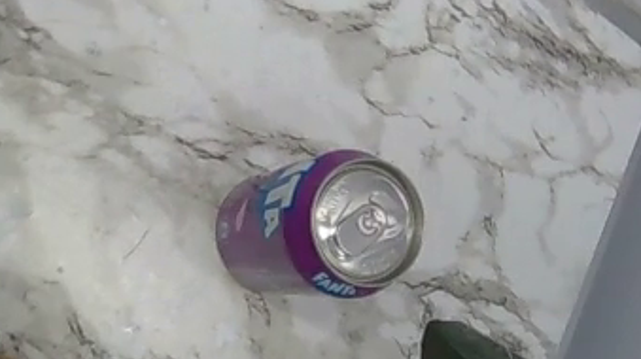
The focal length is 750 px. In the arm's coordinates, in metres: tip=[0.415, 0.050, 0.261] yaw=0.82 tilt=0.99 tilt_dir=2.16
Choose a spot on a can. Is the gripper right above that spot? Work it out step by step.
Can: at (329, 223)
Spot straight below the gripper: (60, 311)
Gap right in the picture ~ 0.094 m
Gap up in the picture ~ 0.037 m
Picture right, in the arm's axes = (cos(yaw), sin(yaw)) = (cos(0.82), sin(0.82)) = (0.682, 0.731)
Picture up, in the arm's axes = (-sin(yaw), cos(yaw)) = (-0.731, 0.682)
Move = gap right * picture right + gap up * picture up = 0.094 * (0.682, 0.731) + 0.037 * (-0.731, 0.682) = (0.037, 0.094) m
Target = tip + move = (0.415, 0.050) + (0.037, 0.094) = (0.452, 0.144) m
Distance to move = sqrt(0.037**2 + 0.094**2) = 0.101 m
Lined up (within 0.02 m)? 0.101 >= 0.02, so no
